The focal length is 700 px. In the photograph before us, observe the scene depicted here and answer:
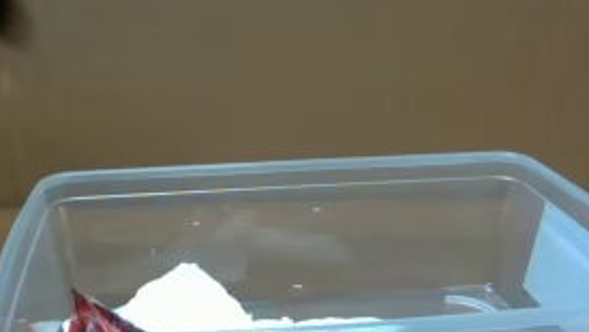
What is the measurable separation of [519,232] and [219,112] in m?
0.27

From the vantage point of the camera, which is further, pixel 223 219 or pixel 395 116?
pixel 395 116

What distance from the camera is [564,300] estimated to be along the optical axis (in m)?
0.42

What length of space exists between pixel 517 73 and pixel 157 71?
12.30 inches

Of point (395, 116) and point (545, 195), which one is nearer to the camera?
point (545, 195)

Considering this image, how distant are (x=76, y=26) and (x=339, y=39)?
0.22 meters

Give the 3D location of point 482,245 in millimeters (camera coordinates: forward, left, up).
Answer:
(489, -128, -55)

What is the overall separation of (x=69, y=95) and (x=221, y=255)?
0.749 feet

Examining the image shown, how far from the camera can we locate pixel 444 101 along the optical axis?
0.64 meters

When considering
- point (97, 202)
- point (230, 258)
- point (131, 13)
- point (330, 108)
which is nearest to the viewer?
point (97, 202)

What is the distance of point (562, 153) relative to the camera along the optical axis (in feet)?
2.20

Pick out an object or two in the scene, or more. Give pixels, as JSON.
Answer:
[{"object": "clear tub", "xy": [341, 178]}]

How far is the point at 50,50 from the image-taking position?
0.57 metres

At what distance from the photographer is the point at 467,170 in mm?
466

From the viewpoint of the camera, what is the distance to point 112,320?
0.38 m

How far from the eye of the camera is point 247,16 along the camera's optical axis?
0.58 metres

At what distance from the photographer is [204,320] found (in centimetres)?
41.9

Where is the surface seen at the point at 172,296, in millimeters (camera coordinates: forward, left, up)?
(430, 78, -83)
